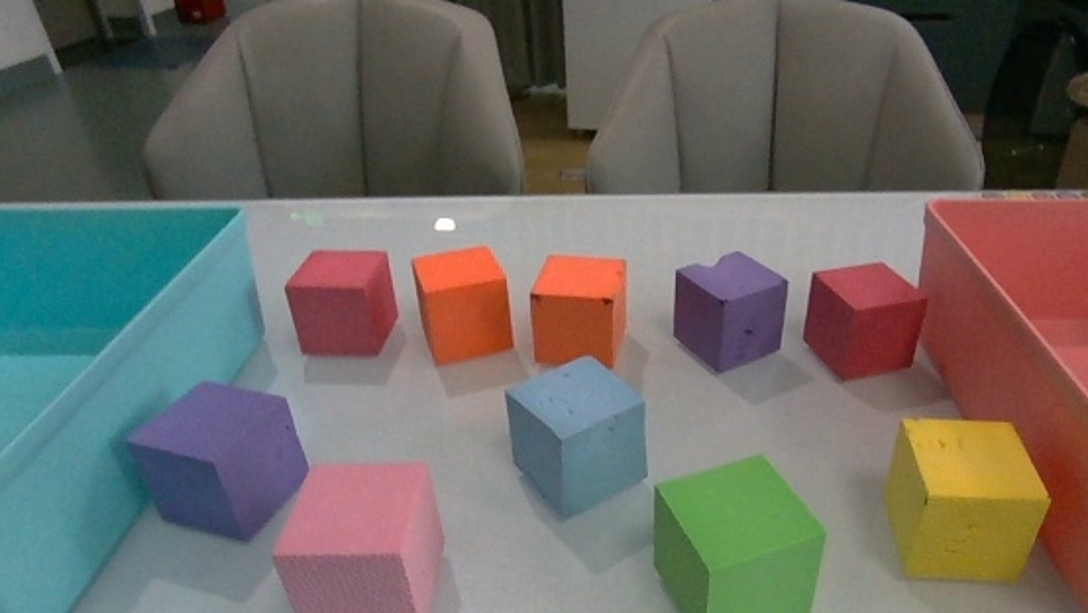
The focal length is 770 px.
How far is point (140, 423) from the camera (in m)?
0.417
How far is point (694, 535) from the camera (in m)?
0.358
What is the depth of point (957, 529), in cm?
38.9
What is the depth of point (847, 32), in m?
1.050
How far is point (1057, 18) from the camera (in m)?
1.942
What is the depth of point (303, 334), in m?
0.575
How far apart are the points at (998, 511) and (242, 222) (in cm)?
51.2
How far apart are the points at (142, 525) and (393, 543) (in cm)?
18.7
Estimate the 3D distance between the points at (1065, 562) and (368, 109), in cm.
94.6
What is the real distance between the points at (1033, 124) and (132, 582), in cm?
265.2
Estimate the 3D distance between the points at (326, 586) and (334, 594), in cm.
0.6
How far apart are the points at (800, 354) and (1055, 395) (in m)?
0.204
